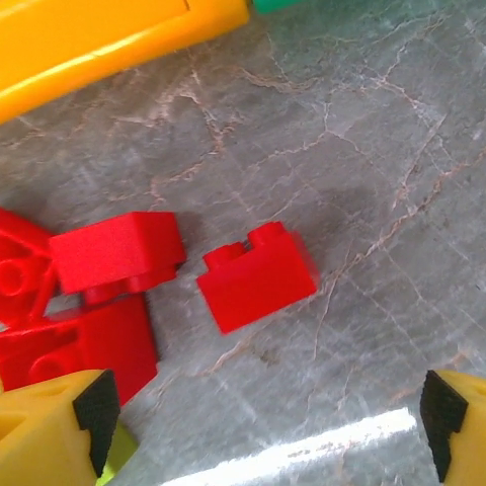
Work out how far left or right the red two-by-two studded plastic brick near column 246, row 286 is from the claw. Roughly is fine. 6 millimeters left
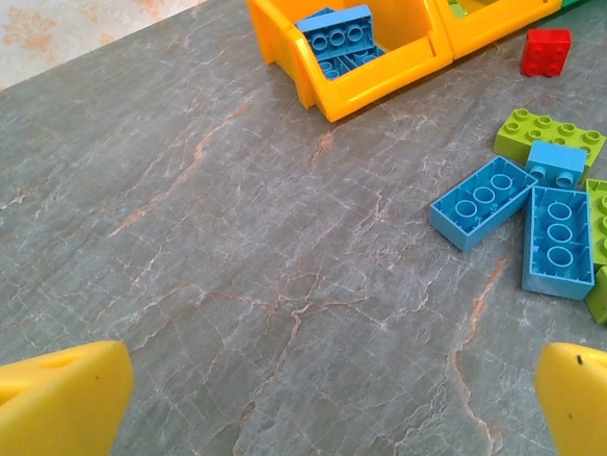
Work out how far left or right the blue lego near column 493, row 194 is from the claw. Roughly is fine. 100 millimeters right
